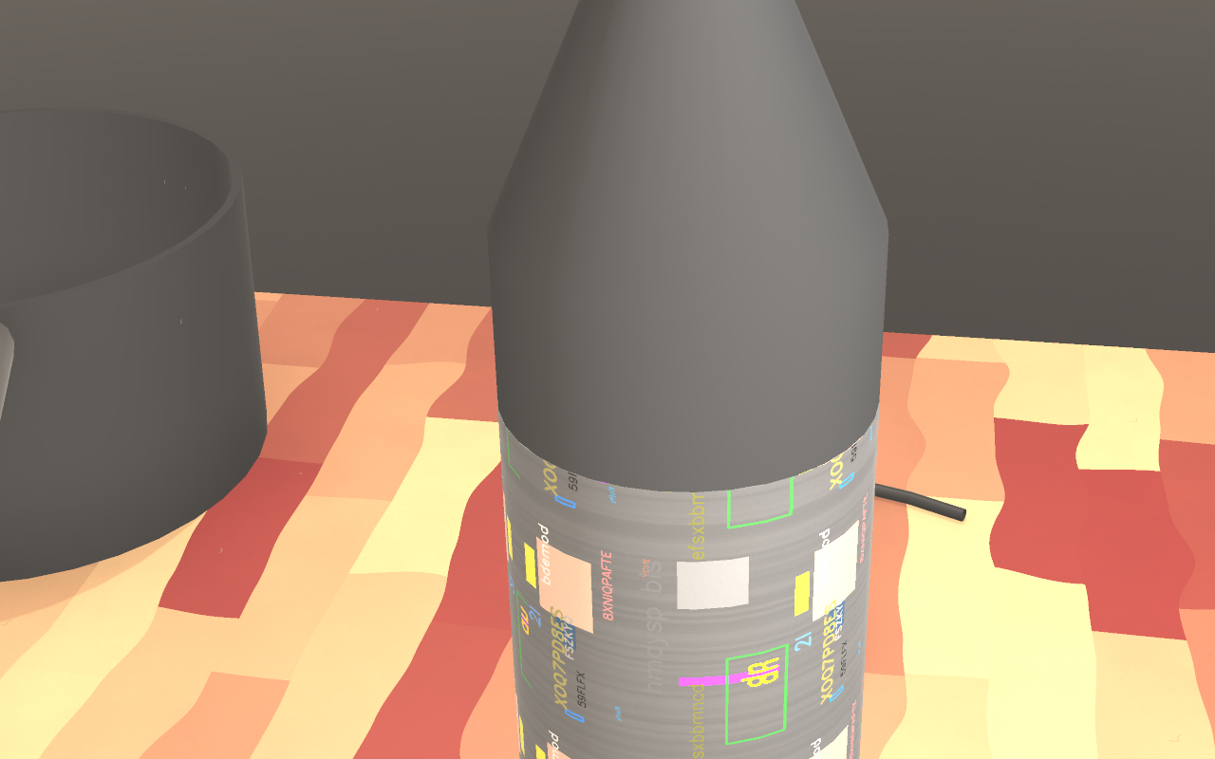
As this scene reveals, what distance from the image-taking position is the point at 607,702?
0.358 meters

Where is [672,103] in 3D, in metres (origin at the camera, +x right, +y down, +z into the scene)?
(0.011, -0.047, 0.308)

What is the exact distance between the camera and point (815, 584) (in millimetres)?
349

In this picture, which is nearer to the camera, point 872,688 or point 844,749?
point 844,749

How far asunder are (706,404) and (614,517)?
3.1cm

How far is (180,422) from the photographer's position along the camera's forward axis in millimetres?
579

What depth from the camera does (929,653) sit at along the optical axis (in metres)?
0.526

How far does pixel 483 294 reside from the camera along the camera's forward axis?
227.4 cm

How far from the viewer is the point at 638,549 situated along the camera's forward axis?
1.105ft

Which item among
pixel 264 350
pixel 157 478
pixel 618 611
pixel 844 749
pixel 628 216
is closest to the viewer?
pixel 628 216

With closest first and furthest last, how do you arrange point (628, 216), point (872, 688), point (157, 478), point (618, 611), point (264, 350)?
1. point (628, 216)
2. point (618, 611)
3. point (872, 688)
4. point (157, 478)
5. point (264, 350)

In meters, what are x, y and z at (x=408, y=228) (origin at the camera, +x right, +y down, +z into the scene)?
(-0.269, -0.205, 2.456)

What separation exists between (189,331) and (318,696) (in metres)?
0.129

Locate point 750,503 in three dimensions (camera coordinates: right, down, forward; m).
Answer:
(0.026, 0.023, 0.332)

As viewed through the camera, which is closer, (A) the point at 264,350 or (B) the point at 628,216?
(B) the point at 628,216

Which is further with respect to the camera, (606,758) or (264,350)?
(264,350)

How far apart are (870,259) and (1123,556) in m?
0.276

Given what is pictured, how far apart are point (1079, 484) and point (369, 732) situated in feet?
0.829

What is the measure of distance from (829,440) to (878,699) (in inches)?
7.65

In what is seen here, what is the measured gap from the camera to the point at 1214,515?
585mm

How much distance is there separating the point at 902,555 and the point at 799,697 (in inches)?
8.53

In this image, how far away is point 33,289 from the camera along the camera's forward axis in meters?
0.696

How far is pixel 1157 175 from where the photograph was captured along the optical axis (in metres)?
2.551
